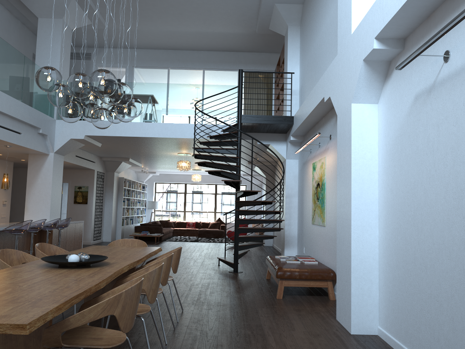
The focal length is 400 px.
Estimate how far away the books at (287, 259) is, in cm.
701.4
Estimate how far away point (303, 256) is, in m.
7.353
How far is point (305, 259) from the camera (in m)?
7.036
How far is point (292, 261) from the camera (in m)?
6.734
